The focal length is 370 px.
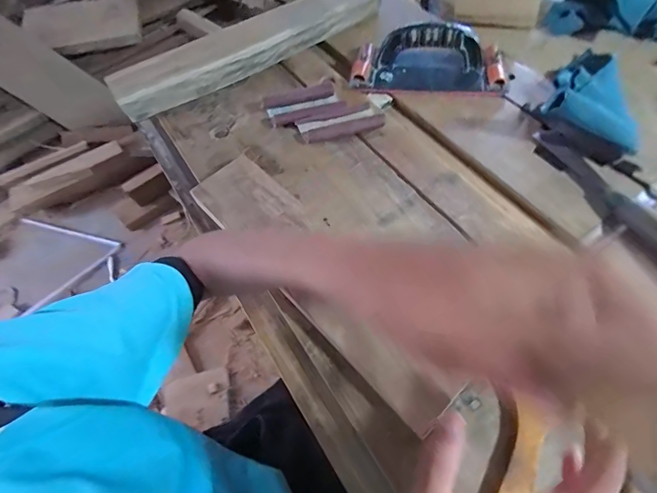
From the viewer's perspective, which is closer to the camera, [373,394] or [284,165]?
[373,394]

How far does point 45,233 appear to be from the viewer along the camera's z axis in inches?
65.86

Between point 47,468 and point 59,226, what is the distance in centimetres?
181.4

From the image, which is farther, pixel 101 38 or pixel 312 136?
pixel 101 38

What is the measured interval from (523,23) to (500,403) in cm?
63.2

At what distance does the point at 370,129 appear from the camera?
0.483 m

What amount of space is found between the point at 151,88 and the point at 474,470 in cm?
58.7

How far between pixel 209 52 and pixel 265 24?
10.0 centimetres

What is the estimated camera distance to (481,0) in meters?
0.597

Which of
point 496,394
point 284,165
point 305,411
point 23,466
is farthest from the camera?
point 284,165

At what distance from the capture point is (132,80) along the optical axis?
0.548m

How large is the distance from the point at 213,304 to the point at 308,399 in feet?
3.590

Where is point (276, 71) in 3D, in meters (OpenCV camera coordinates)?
(-0.080, -0.278, 0.590)

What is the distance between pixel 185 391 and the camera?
1171mm

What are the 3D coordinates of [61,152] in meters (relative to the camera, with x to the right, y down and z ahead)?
(-1.182, -0.420, 1.722)

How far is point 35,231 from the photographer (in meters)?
1.669

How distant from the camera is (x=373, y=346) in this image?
0.318 m

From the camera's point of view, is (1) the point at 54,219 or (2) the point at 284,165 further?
(1) the point at 54,219

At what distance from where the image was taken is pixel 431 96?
509 millimetres

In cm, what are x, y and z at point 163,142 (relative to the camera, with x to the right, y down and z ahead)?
(-23.4, -15.0, 54.5)

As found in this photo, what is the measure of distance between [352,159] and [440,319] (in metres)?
0.348

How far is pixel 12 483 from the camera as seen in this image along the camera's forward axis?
17.0 centimetres

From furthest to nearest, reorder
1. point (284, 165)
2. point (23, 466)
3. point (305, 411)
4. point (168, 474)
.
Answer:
1. point (284, 165)
2. point (305, 411)
3. point (168, 474)
4. point (23, 466)
